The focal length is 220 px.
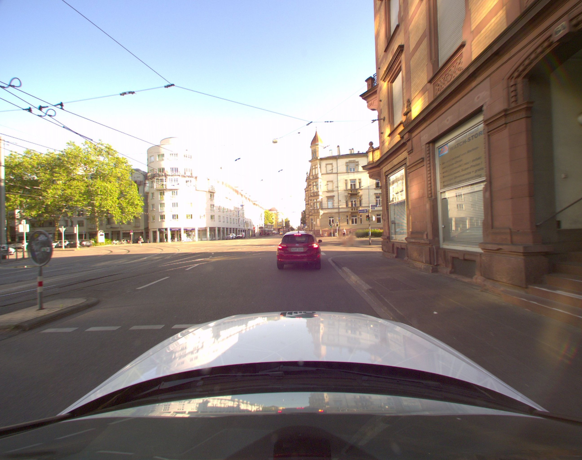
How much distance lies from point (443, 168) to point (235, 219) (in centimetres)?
7345

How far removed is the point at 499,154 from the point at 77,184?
58910mm

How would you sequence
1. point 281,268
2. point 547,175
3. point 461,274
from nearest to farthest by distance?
point 547,175
point 461,274
point 281,268

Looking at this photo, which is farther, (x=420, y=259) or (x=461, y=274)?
(x=420, y=259)

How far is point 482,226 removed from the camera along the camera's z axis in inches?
186

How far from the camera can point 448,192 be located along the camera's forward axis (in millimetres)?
6197

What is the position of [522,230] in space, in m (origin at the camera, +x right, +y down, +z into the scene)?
(4.16, 0.04, 3.99)

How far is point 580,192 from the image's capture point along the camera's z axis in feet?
13.4

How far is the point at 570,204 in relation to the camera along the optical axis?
13.4 feet

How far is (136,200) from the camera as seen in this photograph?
157 ft

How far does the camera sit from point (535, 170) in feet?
13.2

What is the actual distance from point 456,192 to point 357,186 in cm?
4420

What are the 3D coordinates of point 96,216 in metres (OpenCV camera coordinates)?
(-43.52, -2.59, 47.76)

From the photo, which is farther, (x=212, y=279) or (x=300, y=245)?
(x=300, y=245)

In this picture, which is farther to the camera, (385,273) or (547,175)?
(385,273)

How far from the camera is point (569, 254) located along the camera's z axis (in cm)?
392

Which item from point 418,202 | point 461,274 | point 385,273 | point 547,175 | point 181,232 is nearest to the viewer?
point 547,175

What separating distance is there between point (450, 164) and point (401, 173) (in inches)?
123

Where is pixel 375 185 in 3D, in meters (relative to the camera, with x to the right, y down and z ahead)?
(17.61, -9.37, 47.91)

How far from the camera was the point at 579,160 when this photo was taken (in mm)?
4090

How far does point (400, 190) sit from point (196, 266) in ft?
31.1

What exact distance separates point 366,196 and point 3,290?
49.0 m

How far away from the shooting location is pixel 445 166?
20.3 feet
